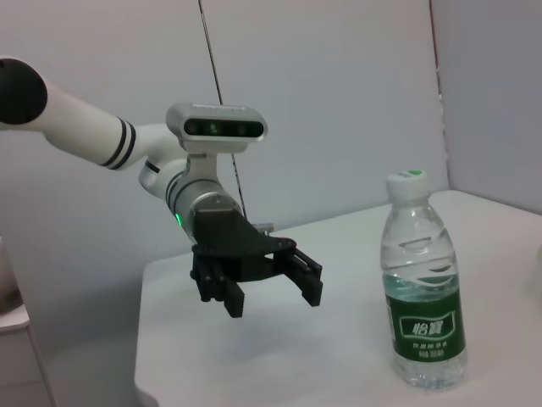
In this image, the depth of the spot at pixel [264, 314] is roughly 61.8 centimetres.
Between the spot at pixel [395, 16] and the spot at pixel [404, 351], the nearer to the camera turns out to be the spot at pixel [404, 351].
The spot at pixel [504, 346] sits 46.7 centimetres from the camera.
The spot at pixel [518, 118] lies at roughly 77.1 centimetres from the camera.
